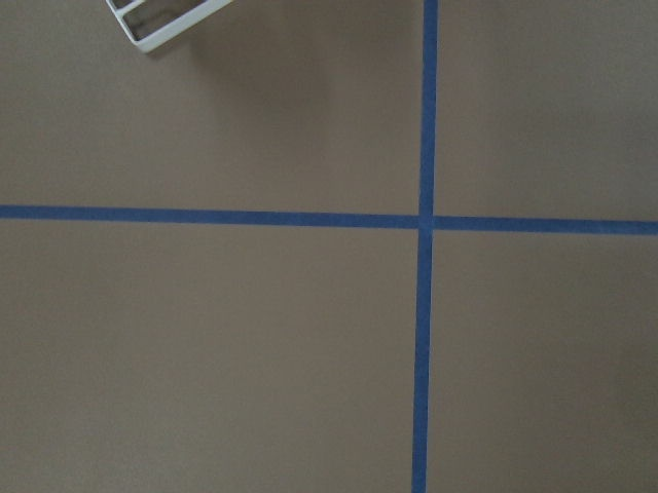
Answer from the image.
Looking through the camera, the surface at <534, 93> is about 33.3cm away.
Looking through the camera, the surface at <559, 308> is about 33.2cm away.
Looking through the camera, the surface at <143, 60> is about 34.6cm away.
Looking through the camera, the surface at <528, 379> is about 33.3cm away.
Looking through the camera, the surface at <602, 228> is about 33.1cm away.
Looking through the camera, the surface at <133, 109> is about 34.6cm away.
